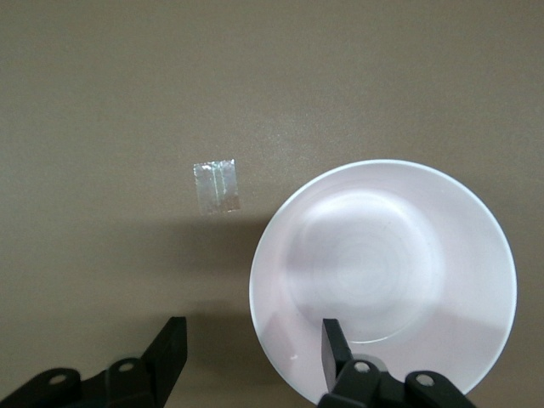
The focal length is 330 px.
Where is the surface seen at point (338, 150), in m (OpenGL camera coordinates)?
(0.037, 0.033, -0.188)

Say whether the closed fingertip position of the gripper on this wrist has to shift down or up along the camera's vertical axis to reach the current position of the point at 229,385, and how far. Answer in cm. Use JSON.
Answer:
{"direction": "down", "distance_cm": 4.3}

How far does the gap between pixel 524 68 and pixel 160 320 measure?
0.833 feet

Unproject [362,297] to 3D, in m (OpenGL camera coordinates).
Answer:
(0.051, -0.052, -0.191)

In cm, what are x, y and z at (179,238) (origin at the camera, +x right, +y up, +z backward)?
(-5.5, -1.8, -19.1)

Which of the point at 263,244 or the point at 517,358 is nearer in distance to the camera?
the point at 263,244

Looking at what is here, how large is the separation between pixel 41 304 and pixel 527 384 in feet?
0.952

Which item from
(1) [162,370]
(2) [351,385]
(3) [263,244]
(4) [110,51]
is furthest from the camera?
(4) [110,51]

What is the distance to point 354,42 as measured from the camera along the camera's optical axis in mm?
186

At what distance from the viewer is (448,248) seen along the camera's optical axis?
17.9 cm

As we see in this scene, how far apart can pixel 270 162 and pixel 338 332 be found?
97 mm

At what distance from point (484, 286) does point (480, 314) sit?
1.4 centimetres

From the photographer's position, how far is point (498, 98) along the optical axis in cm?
18.6

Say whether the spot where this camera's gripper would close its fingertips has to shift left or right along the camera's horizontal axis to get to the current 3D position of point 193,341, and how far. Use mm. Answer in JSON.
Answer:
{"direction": "left", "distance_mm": 38}

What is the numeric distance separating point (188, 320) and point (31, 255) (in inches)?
3.97

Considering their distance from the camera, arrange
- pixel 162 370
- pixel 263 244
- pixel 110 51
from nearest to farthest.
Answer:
pixel 162 370, pixel 263 244, pixel 110 51

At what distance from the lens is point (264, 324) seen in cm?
15.6

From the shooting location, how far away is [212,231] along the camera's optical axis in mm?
191

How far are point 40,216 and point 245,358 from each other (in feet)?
0.481

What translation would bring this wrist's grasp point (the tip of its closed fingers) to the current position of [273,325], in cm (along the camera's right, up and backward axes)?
(1.0, 0.4, 0.0)

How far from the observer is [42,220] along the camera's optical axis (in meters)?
0.192

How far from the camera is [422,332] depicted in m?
0.183

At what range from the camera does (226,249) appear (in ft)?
0.627

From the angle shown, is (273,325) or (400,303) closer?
(273,325)

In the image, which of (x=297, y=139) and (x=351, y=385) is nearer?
(x=351, y=385)

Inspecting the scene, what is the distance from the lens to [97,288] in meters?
0.193

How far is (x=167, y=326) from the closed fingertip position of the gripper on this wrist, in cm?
4.3
